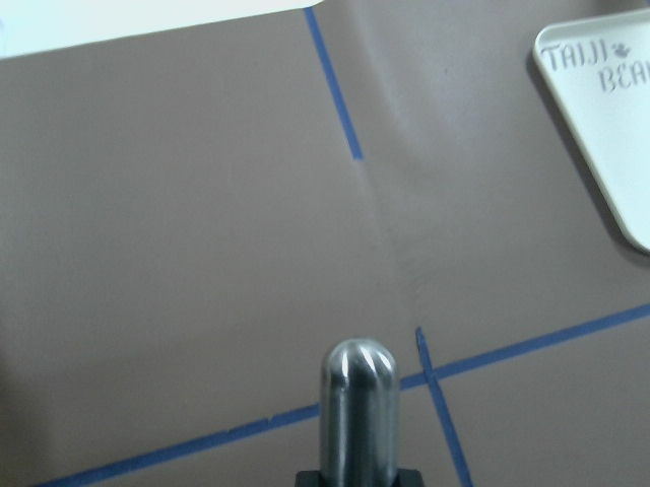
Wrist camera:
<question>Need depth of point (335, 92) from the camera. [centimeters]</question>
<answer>49.9</answer>
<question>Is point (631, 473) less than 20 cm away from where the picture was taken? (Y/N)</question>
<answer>N</answer>
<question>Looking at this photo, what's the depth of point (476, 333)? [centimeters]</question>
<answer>41.9</answer>
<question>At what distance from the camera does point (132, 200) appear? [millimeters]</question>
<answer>445</answer>
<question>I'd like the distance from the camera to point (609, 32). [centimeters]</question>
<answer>55.3</answer>
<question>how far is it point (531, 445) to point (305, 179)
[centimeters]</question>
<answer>30.8</answer>
